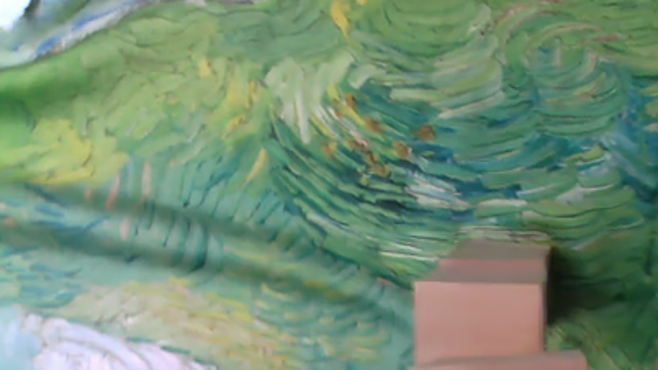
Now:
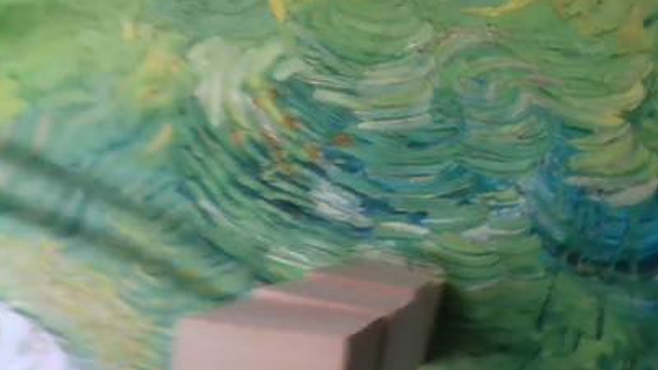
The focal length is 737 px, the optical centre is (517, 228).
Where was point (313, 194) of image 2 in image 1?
[411, 188]
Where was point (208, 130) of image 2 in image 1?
[300, 147]
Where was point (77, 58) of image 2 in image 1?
[166, 105]
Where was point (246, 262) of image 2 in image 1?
[364, 263]
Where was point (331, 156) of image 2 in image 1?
[419, 150]
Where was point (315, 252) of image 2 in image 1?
[424, 242]
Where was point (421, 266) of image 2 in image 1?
[525, 235]
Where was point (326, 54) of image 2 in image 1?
[394, 54]
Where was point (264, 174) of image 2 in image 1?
[361, 179]
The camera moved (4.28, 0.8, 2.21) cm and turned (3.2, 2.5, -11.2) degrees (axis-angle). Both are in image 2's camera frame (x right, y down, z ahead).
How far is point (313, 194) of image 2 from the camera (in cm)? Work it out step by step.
In image 1: (411, 188)
Lens distortion: small
Without the rotation = (411, 188) rotated by (-3.2, -2.5, 11.2) degrees = (384, 206)
Parallax in x = 384 - 313 = 71 px
Pixels from centre = 384 - 517 = -133 px
Depth = (focal length × move right - pixels from centre × move ahead) / parallax = (737 × 4.28 - (-133) × 2.21) / 71 = (3154.36 - (-293.93)) / 71 = 3448.29 / 71 = 48.6 cm
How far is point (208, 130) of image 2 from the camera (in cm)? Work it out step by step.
In image 1: (300, 147)
Lens distortion: small
Without the rotation = (300, 147) rotated by (-3.2, -2.5, 11.2) degrees = (282, 143)
Parallax in x = 282 - 208 = 74 px
Pixels from centre = 282 - 517 = -235 px
Depth = (focal length × move right - pixels from centre × move ahead) / parallax = (737 × 4.28 - (-235) × 2.21) / 74 = (3154.36 - (-519.35)) / 74 = 3673.71 / 74 = 49.6 cm
